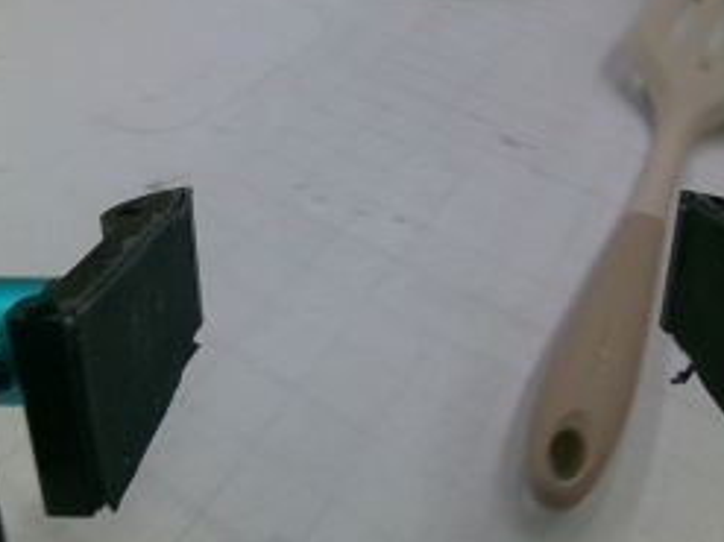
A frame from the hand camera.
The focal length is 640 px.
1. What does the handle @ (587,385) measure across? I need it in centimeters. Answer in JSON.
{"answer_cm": 2.3}
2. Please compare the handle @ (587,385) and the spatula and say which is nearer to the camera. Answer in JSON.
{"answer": "handle"}
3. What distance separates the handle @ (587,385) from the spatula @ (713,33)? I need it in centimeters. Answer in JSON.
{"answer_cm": 25.3}
